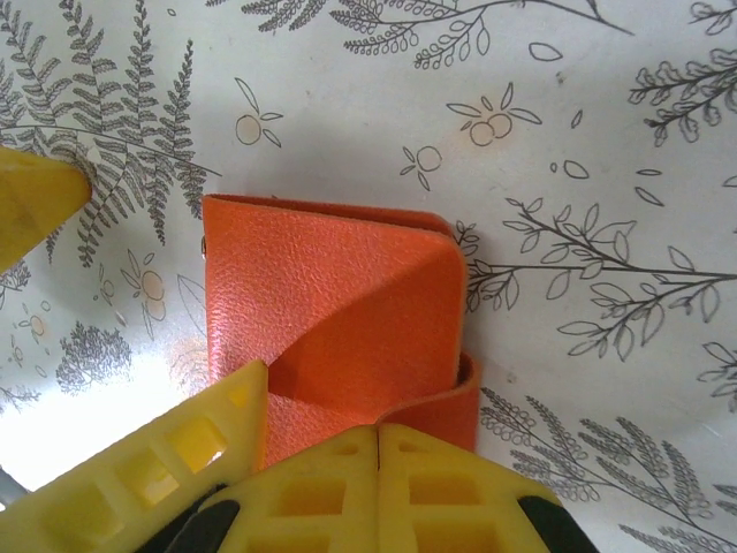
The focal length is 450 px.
In camera coordinates, point (174, 230) has a depth of 14 centimeters.
In camera coordinates, point (221, 146) has a depth of 13 centimeters.
In camera coordinates, point (107, 338) has a depth of 17 centimeters.
In camera coordinates, point (647, 373) has a depth of 9 centimeters.
In camera coordinates, point (639, 354) has a depth of 9 centimeters.
In camera coordinates, point (420, 406) has a depth of 10 centimeters.
The range from the camera to point (47, 98) is 16 centimeters.
